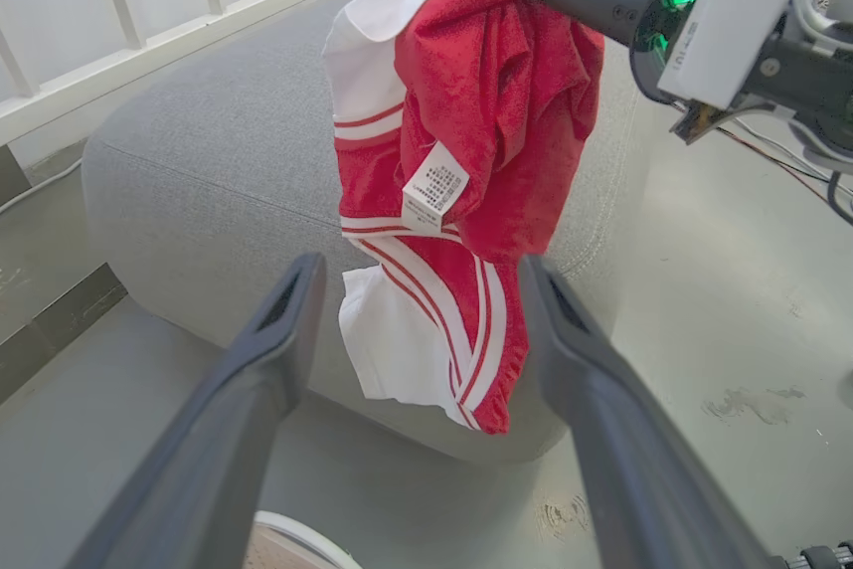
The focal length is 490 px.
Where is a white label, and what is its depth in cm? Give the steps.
Pixel: (435, 189)
Edge pixels: (411, 230), (452, 155)
Span in pixels = √((452 − 411)² + (230 − 155)²) = 85 px
Physical span ≈ 4.2 cm
Depth = focal length × physical span ÷ span in pixels = 490 × 4.2 ÷ 85 = 24.2 cm
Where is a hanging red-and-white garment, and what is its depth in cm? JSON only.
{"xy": [505, 99], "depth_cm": 21.7}
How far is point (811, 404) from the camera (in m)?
0.630
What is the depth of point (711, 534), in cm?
5.2
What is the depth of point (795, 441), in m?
0.590
